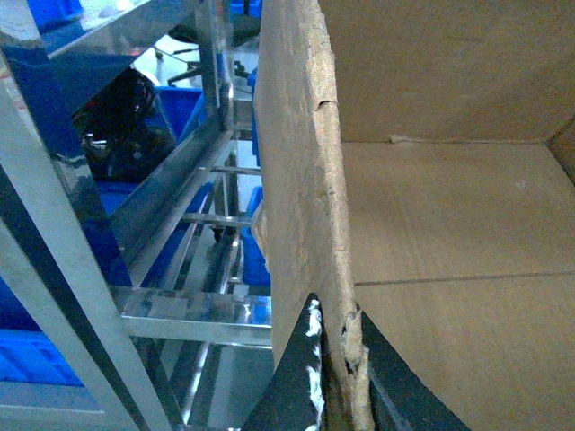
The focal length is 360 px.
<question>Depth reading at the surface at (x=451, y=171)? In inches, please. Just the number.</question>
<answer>13.8</answer>
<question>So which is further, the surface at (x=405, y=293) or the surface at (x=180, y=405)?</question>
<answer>surface at (x=180, y=405)</answer>
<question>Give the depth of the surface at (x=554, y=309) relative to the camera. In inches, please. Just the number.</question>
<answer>11.3</answer>
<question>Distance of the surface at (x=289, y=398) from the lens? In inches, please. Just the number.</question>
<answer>2.5</answer>
